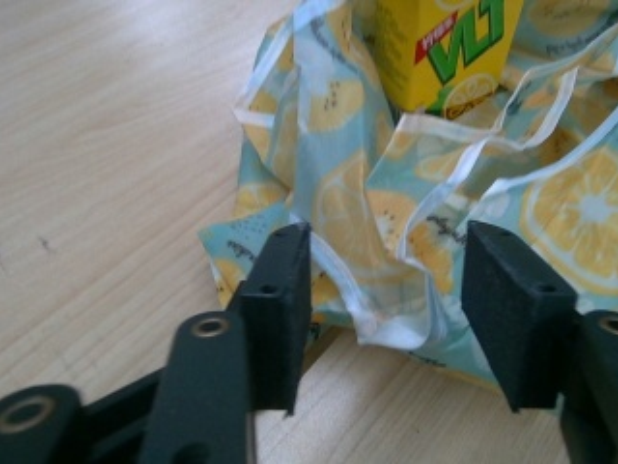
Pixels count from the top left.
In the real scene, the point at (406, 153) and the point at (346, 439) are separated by 116 mm, point to point.
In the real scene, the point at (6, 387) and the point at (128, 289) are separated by 61 mm, point to point.
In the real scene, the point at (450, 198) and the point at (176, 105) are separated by 208 mm, point to point.
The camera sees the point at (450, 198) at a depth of 158 mm.
